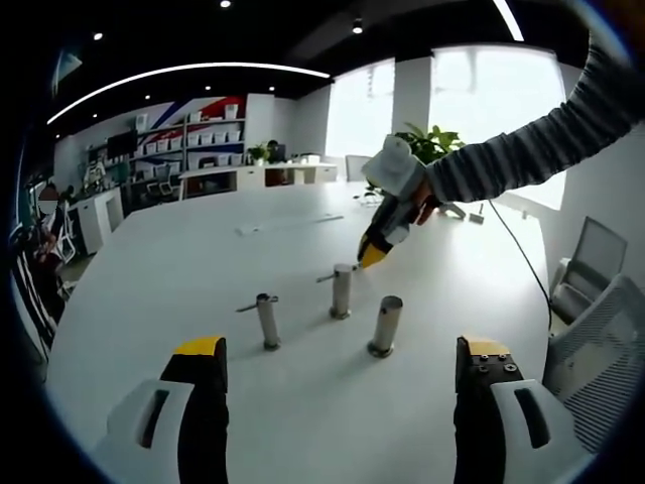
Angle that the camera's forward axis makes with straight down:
67°
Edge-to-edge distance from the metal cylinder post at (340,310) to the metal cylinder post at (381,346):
5cm
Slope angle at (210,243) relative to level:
0°
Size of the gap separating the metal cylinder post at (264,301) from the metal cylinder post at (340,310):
7cm
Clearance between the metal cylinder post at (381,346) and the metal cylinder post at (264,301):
9cm
